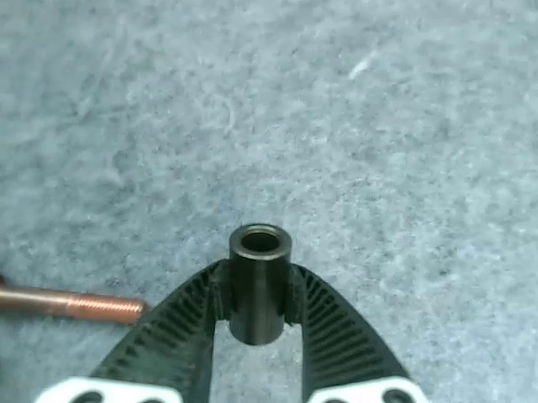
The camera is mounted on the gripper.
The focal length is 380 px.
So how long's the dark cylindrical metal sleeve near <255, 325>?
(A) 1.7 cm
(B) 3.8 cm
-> B
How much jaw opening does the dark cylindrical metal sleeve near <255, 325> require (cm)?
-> 1.7 cm
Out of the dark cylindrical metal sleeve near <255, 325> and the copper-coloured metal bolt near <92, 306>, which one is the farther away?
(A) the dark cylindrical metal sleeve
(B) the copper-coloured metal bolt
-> B
